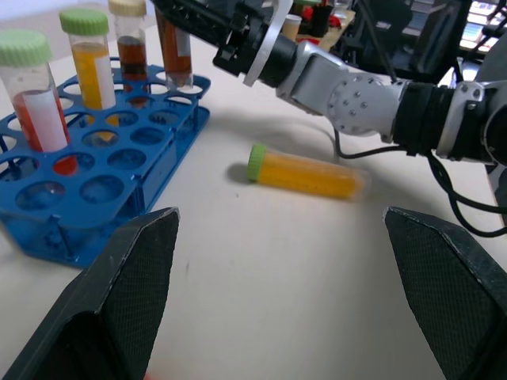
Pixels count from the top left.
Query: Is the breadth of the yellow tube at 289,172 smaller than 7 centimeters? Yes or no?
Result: Yes.
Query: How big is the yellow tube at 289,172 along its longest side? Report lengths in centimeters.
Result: That's around 11.3 centimeters.
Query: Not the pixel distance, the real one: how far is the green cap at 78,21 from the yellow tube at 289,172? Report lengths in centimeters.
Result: ~20.7 centimeters
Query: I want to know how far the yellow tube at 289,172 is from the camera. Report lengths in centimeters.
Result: Estimated at 28.8 centimeters.
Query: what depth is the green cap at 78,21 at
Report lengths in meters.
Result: Approximately 0.232 meters.
